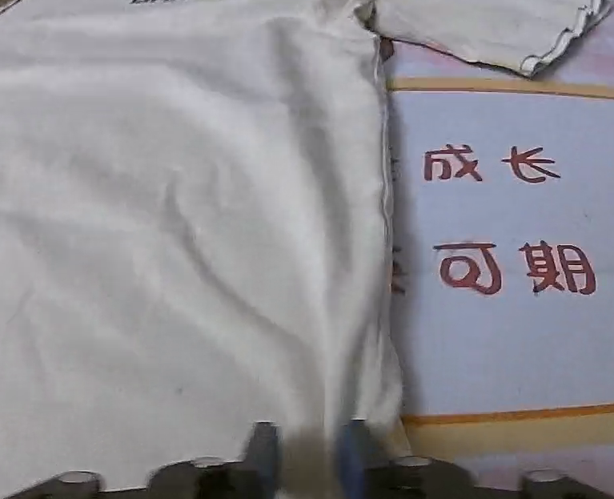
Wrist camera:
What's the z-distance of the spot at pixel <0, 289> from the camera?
About 22.4 cm
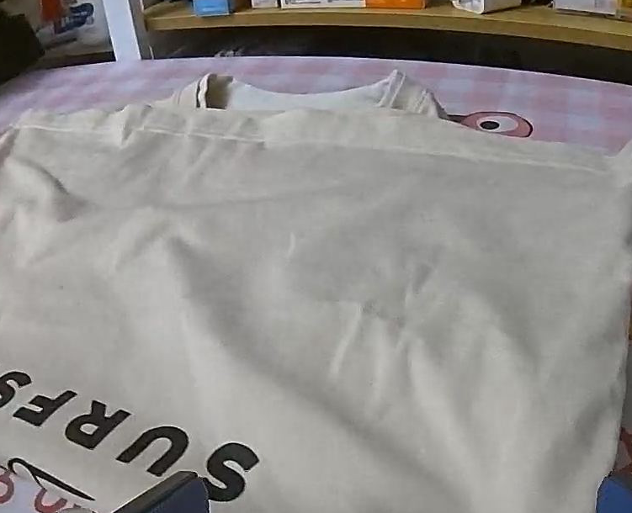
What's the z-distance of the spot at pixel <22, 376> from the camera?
About 26.6 cm
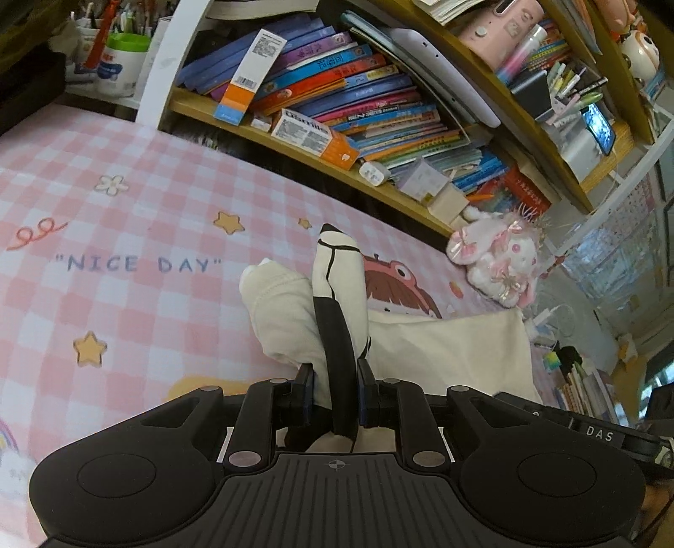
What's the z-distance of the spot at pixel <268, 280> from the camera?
About 15.8 cm
